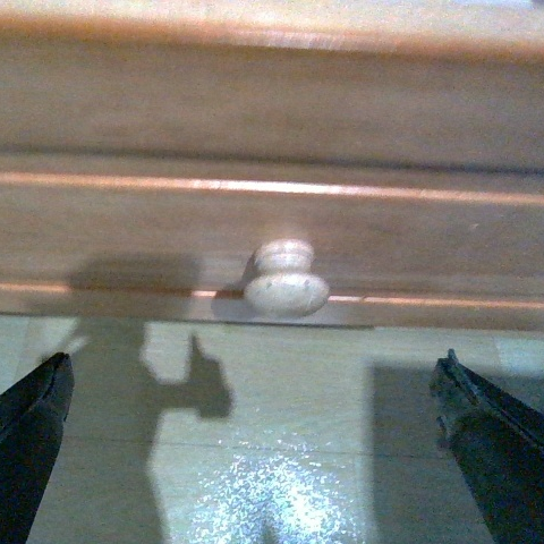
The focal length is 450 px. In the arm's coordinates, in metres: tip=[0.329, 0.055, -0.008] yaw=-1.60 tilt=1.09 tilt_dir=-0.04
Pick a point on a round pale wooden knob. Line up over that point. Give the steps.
Round pale wooden knob: pixel (287, 280)
Going straight down, the gripper lands at: (200, 512)
Gap right in the image ≈ 0.011 m
Gap up in the image ≈ 0.026 m
Image right, in the arm's axes = (cos(yaw), sin(yaw)) = (cos(-1.60), sin(-1.60)) = (-0.029, -1.000)
Image up, in the arm's axes = (-sin(yaw), cos(yaw)) = (1.000, -0.029)
Move = gap right · image right + gap up · image up = 0.011 · (-0.029, -1.000) + 0.026 · (1.000, -0.029) = (0.026, -0.012) m
Target = tip + move = (0.329, 0.055) + (0.026, -0.012) = (0.355, 0.043) m
Length of the move = √(0.026² + (-0.012)²) = 0.029 m
Already lined up (within 0.02 m)? 0.029 ≥ 0.02, so no
